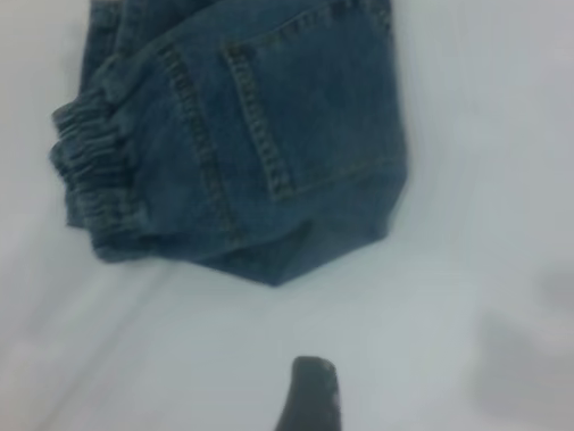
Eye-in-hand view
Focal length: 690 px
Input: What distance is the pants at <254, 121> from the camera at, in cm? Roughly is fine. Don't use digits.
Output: fifty centimetres
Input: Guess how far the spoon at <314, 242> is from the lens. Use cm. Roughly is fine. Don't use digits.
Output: not in this picture
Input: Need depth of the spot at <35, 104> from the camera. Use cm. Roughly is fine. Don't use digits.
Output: fifty-nine centimetres
